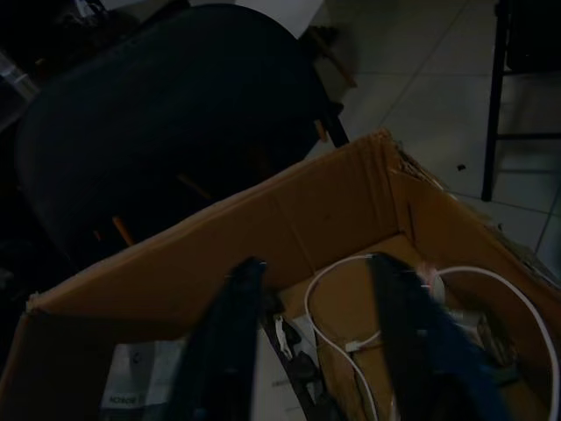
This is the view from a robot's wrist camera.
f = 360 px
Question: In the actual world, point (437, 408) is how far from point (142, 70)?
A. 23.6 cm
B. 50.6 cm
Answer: B.

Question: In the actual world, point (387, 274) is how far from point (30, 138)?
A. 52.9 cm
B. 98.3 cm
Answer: A.

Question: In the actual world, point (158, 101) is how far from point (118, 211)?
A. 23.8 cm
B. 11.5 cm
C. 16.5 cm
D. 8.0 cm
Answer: C.

